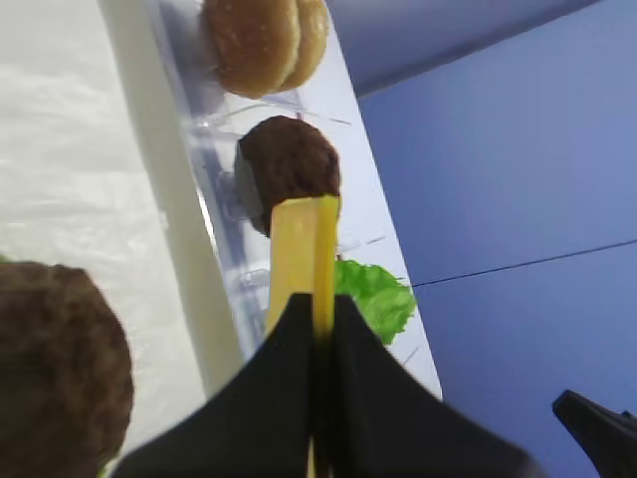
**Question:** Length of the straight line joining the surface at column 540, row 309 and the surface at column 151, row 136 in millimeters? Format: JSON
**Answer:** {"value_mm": 831}

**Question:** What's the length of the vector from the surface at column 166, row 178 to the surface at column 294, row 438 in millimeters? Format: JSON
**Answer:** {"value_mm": 258}

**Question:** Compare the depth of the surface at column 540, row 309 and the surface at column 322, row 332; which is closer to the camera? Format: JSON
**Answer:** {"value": "surface at column 322, row 332"}

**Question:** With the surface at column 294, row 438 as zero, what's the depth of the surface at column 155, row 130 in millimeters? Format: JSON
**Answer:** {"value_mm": 238}

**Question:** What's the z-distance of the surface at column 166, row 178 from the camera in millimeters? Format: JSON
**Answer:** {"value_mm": 297}

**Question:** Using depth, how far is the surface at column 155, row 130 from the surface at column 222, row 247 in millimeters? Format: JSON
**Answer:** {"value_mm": 90}

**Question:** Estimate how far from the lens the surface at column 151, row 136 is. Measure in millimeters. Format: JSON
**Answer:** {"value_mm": 299}

